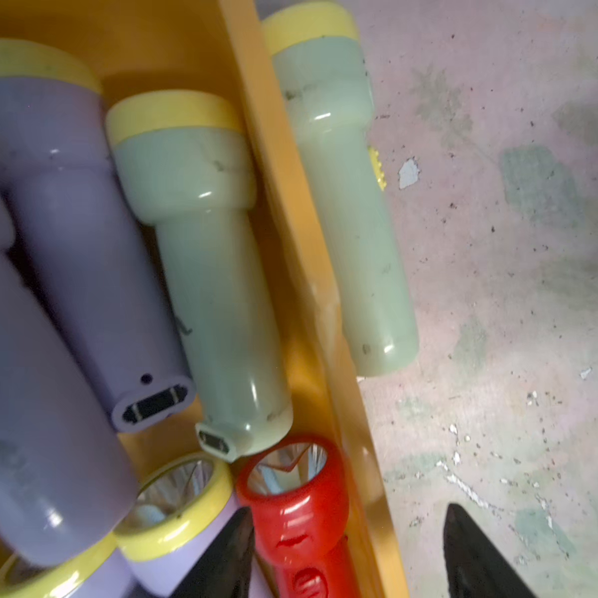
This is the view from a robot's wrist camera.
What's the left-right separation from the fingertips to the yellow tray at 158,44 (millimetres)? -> left: 74
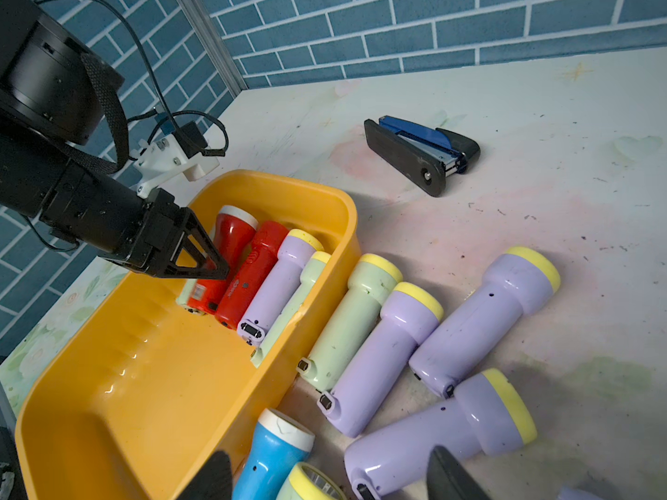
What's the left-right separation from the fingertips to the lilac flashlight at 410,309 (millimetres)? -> right: 71
